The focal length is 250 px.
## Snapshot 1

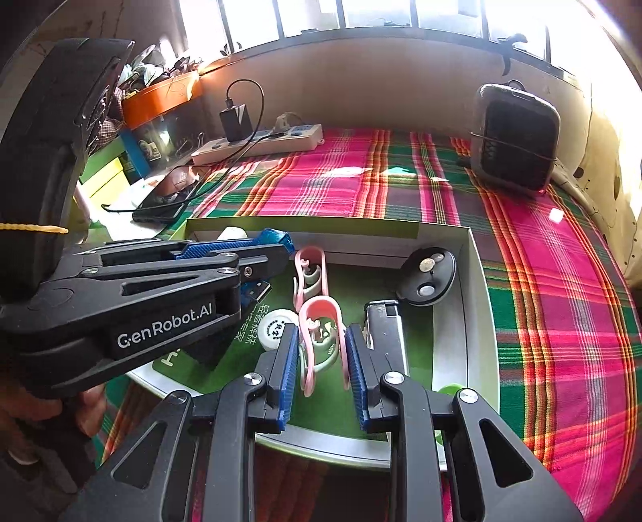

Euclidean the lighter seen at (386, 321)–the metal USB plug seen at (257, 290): 77 mm
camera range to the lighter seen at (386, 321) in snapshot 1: 139 mm
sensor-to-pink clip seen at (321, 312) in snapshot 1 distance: 125 mm
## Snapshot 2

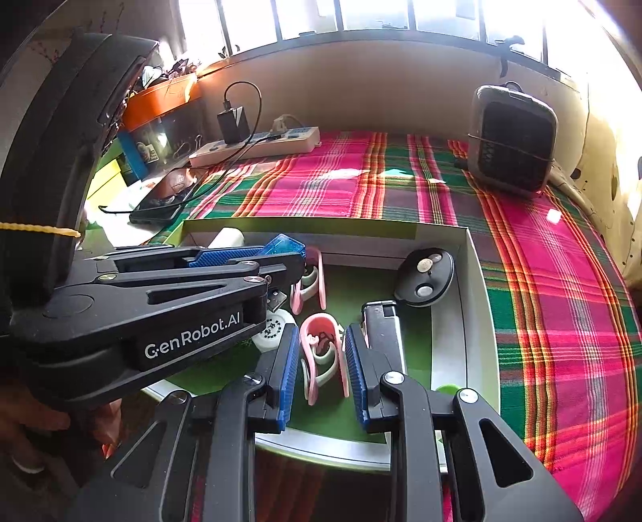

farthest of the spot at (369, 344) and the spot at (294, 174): the spot at (294, 174)
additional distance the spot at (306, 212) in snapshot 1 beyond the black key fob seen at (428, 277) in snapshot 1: 99 mm
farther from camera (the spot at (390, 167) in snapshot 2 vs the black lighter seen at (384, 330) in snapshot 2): the spot at (390, 167) in snapshot 2
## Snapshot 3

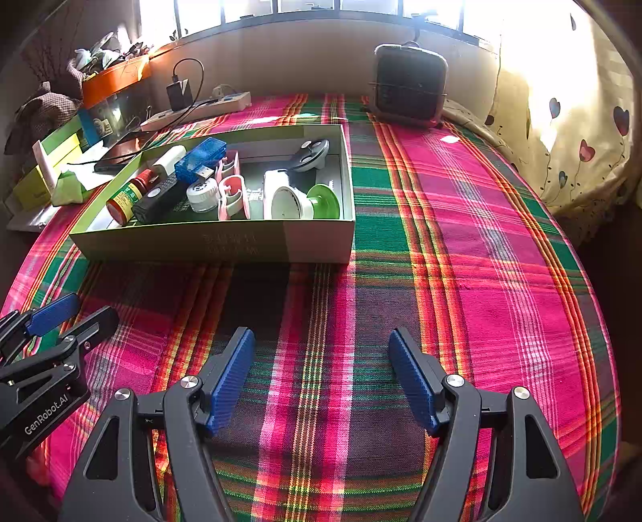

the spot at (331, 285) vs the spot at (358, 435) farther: the spot at (331, 285)
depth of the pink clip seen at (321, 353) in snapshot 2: 130 mm
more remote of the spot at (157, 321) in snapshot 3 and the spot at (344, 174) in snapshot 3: the spot at (344, 174) in snapshot 3
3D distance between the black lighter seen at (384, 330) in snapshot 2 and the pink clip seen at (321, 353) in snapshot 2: 38 mm
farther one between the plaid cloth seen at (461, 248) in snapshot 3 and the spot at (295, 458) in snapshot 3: the plaid cloth seen at (461, 248) in snapshot 3
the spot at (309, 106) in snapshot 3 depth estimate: 383 mm
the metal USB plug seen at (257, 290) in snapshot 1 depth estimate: 138 mm
